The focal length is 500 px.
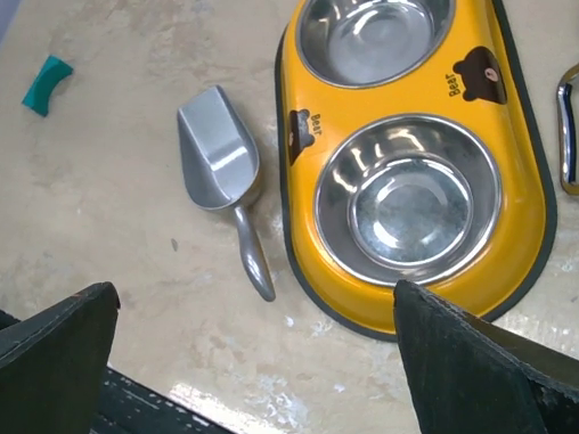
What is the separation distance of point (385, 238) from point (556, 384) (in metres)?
0.340

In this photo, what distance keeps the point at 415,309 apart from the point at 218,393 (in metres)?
0.355

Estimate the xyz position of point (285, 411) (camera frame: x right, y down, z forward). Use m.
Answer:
(-0.004, 0.166, 0.416)

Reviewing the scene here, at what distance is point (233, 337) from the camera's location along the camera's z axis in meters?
0.453

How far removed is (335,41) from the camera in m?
0.486

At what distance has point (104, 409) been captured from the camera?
475 millimetres

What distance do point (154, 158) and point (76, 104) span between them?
163 mm

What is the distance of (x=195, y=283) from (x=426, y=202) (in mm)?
230

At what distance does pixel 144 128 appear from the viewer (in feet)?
1.862

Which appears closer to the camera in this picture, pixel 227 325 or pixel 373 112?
pixel 373 112

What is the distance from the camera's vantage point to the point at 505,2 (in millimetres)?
452

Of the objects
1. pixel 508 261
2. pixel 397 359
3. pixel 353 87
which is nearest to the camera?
pixel 508 261

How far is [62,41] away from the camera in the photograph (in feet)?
2.197

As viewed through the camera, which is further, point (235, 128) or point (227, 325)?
point (235, 128)

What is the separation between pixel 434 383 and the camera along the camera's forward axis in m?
0.114

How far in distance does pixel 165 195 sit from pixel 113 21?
0.277 metres

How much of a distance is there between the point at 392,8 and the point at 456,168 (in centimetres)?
18.2

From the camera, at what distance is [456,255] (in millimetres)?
367

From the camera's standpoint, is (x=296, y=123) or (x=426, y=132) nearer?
(x=426, y=132)

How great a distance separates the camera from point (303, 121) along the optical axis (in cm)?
43.8

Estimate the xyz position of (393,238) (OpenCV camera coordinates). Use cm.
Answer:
(8.4, 1.8, 40.9)

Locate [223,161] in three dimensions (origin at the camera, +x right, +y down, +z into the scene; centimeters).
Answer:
(-6.6, -5.5, 49.2)

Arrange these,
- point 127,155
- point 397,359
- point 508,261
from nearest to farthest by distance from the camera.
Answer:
1. point 508,261
2. point 397,359
3. point 127,155
